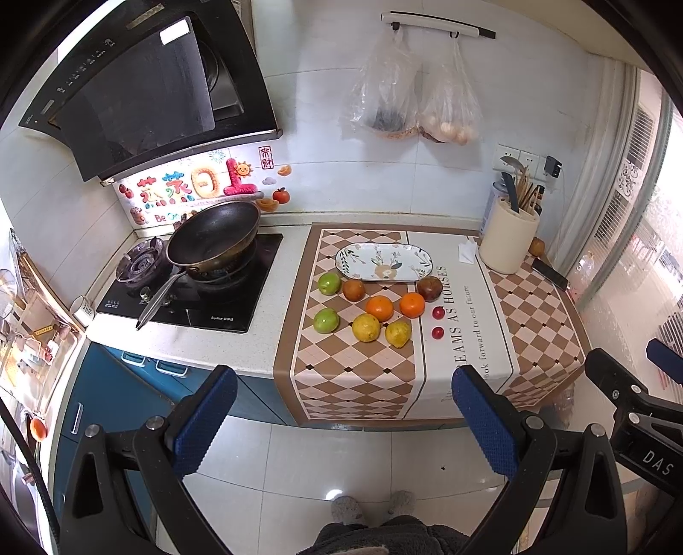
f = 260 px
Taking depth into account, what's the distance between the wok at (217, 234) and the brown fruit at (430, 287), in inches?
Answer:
26.6 in or so.
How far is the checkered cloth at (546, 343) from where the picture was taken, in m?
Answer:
The checkered cloth at (546, 343) sits about 0.542 m away.
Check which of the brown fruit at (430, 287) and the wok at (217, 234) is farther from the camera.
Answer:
the wok
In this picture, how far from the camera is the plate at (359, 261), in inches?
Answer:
Roughly 30.1 in.
